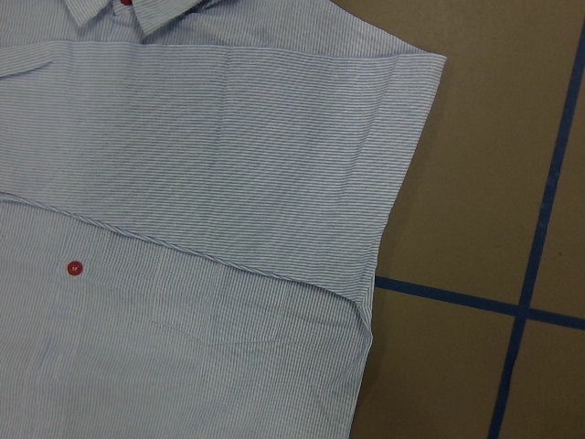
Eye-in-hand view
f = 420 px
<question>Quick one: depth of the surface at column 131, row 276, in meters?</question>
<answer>It's about 0.368m away.</answer>
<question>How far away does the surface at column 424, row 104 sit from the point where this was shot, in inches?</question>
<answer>Approximately 14.2in.</answer>
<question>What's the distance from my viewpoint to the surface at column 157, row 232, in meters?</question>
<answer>Looks like 0.368m.</answer>
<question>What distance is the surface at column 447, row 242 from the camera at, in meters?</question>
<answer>Depth: 0.372m.</answer>
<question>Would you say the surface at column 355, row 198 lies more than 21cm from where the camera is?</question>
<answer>Yes.</answer>
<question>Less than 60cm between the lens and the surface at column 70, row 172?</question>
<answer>Yes.</answer>
